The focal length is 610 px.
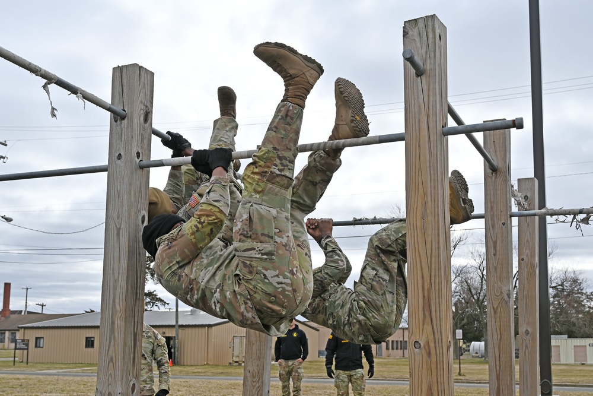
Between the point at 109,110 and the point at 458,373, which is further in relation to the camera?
the point at 458,373

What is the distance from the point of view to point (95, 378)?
1873cm

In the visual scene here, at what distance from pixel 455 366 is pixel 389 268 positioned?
26.1m

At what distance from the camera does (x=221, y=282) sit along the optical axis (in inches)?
121

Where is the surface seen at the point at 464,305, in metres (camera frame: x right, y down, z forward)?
(10.61, 6.77, 38.53)

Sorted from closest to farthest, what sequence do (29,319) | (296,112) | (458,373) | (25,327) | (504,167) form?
(296,112) < (504,167) < (458,373) < (25,327) < (29,319)

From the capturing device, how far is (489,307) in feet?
14.5

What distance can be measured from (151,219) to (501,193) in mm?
2515

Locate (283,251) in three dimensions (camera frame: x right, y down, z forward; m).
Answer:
(-0.06, 0.26, 3.01)

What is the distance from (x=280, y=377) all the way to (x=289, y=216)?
7.88m

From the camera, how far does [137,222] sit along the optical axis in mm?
3312

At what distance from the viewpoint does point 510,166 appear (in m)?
4.62

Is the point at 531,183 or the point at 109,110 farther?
the point at 531,183

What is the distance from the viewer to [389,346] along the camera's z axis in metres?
53.0

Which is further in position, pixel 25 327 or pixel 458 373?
pixel 25 327

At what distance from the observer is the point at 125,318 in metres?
3.20

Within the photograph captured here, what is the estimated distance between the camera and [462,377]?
18.6 meters

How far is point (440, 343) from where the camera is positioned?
244 cm

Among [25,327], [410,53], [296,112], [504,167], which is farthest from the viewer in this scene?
[25,327]

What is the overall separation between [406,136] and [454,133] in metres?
0.20

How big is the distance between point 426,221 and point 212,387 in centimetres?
1324

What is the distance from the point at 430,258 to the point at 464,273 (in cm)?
3490

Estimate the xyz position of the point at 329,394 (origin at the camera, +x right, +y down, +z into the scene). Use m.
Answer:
(0.70, 4.20, 13.05)
